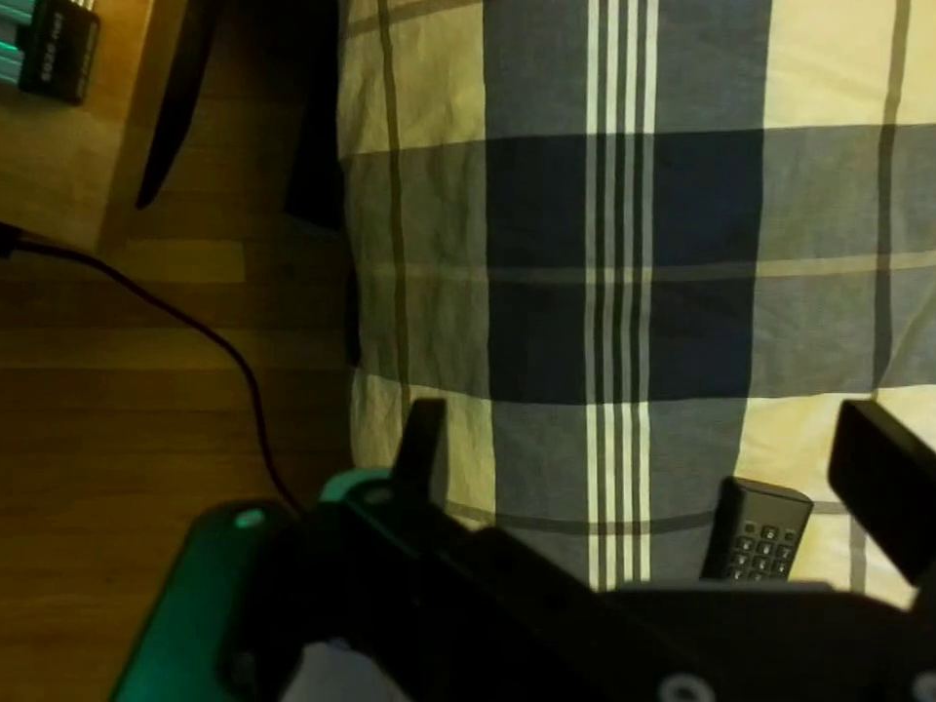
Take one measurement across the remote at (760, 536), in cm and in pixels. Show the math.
Physical size ~ 5.1 cm
Edges: (714, 526), (797, 545)
Size in the image = sqrt((797 - 714)**2 + (545 - 526)**2) = 85 px
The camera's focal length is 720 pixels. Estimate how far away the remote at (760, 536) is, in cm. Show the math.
Distance = focal length * physical size / size in the image = 720 * 5.1 / 85 = 43.2 cm
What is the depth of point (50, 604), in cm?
114.1
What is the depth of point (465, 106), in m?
0.421
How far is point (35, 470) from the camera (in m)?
1.101
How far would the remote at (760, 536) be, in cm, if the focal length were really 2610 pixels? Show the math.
Distance = focal length * physical size / size in the image = 2610 * 5.1 / 85 = 156.6 cm
